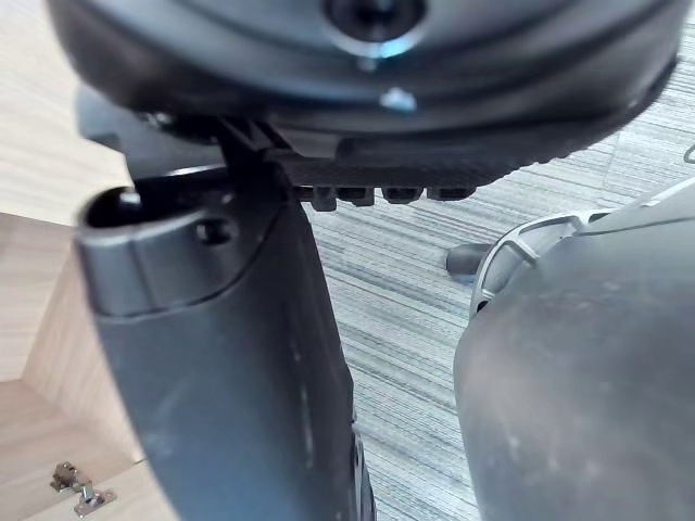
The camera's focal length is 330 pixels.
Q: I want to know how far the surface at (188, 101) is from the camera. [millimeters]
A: Roughly 45 millimeters from the viewpoint.
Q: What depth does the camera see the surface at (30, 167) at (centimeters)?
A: Depth: 31.6 centimeters.
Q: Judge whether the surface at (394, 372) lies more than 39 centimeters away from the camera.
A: Yes
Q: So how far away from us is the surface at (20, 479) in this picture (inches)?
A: About 18.6 inches from the camera.
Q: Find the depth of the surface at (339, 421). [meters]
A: It's about 0.064 meters away.
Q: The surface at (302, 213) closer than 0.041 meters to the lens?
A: No
